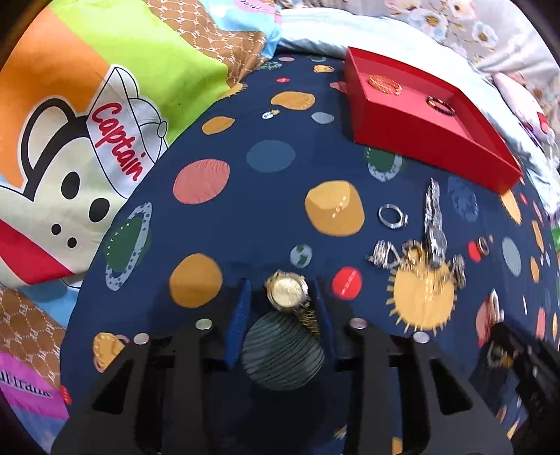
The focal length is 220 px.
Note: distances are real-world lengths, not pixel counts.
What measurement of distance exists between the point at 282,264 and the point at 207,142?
0.451ft

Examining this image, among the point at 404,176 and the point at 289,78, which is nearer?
the point at 404,176

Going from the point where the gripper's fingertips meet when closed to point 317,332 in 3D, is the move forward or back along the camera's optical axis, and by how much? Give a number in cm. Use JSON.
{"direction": "back", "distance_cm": 1.9}

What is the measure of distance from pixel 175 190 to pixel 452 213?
24.7 centimetres

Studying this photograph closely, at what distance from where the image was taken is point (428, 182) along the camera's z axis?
17.1 centimetres

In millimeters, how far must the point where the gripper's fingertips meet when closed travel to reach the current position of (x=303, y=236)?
34

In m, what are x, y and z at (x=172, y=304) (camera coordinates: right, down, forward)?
(-0.068, 0.048, 0.116)

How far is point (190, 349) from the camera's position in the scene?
0.202 ft

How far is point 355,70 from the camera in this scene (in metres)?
0.186

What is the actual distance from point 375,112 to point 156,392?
225 mm

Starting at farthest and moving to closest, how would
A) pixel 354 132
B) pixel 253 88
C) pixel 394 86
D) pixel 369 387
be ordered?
pixel 394 86
pixel 253 88
pixel 354 132
pixel 369 387

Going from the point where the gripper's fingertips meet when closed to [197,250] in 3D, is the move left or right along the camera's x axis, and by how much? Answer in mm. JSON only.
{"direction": "left", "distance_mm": 55}

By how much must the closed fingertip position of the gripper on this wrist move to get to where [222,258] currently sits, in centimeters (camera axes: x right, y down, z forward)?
(-3.6, -1.5, 0.2)

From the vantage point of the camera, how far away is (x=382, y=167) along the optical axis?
6.91 inches

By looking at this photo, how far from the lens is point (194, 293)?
121 mm

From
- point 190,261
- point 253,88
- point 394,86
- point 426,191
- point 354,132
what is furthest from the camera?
point 394,86

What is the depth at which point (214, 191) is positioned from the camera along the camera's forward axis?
15.8 cm

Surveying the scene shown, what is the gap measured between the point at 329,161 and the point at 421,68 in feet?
1.347

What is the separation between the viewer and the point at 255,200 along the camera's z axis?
15.4 cm

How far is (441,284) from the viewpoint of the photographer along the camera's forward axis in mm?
125

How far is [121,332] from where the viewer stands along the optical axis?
10.3cm

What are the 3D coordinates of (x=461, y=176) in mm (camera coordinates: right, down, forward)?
(209, -59, 177)

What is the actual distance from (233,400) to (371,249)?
131 mm

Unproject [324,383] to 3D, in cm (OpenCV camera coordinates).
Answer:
(2.6, 8.9, 9.7)

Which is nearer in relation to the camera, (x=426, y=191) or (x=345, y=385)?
(x=345, y=385)

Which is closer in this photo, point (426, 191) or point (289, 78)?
point (426, 191)

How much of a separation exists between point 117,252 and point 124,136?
0.344 ft
